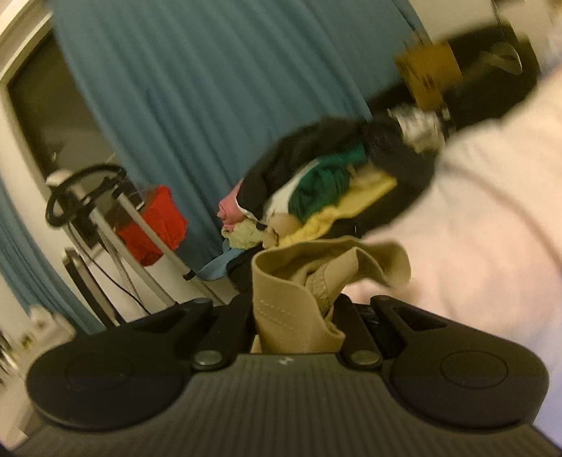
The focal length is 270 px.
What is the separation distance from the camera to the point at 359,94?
3.589 feet

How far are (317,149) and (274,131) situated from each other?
0.426m

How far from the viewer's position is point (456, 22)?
82.3cm

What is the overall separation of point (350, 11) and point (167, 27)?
899 millimetres

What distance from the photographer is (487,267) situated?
6.03 inches

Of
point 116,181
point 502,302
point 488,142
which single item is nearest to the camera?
point 502,302

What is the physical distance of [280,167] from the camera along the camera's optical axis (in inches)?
31.65

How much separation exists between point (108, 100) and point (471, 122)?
1415 mm

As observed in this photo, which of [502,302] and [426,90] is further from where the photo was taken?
[426,90]

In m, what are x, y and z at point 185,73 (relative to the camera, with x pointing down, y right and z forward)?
(-0.693, -0.438, 1.005)

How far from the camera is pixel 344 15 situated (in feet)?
3.212

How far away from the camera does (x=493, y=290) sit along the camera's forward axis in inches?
5.45

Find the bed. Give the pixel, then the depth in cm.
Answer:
(499, 217), 16.9 cm

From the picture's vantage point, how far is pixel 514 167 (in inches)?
7.11

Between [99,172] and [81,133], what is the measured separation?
0.709m

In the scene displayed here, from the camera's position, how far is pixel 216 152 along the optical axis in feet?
3.749

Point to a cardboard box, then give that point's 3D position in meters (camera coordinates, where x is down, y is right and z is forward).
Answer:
(427,73), at (-0.669, 0.638, 0.891)

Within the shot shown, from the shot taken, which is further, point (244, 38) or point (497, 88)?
point (244, 38)

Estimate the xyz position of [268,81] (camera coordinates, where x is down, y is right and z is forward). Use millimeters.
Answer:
(-649, -57, 1060)
